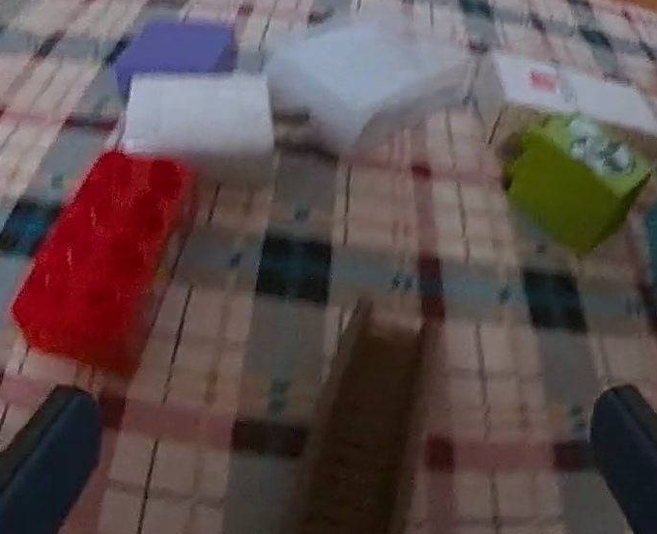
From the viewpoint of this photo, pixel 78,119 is 206 millimetres away.
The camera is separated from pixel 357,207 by 197 millimetres.
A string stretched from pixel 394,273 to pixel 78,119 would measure 132 millimetres.
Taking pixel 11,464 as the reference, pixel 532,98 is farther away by 138 millimetres.
